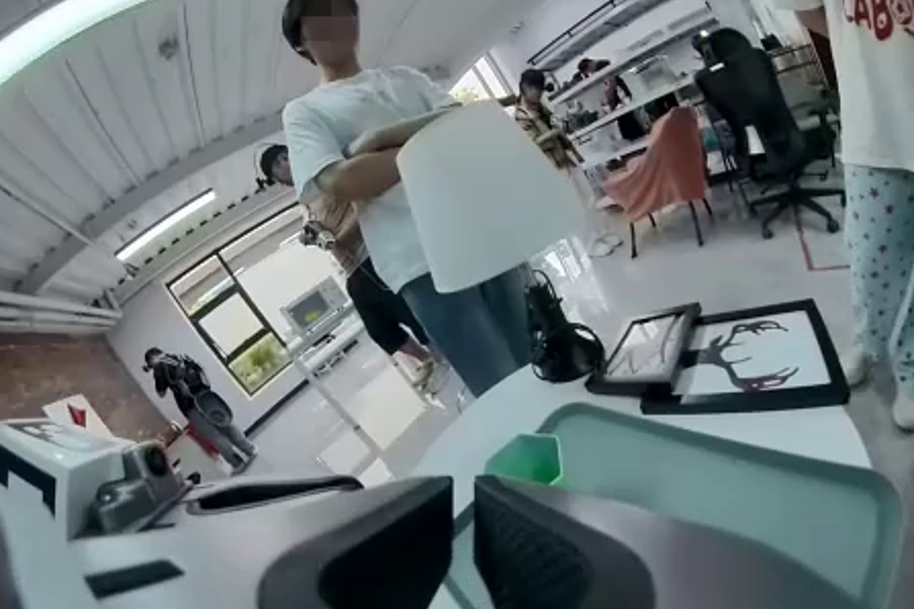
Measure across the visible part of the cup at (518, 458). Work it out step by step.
Real size ≈ 5.7 cm
Endpoints: (489, 458), (561, 458)
Size in the image = 561 − 489 = 72 px
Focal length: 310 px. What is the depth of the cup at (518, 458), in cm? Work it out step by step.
Depth = focal length × real size ÷ size in the image = 310 × 5.7 ÷ 72 = 24.5 cm
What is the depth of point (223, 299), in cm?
373.8
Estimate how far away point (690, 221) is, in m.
2.030
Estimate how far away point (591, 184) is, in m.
3.156
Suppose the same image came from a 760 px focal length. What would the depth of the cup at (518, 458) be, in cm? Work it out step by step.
Depth = focal length × real size ÷ size in the image = 760 × 5.7 ÷ 72 = 60.2 cm
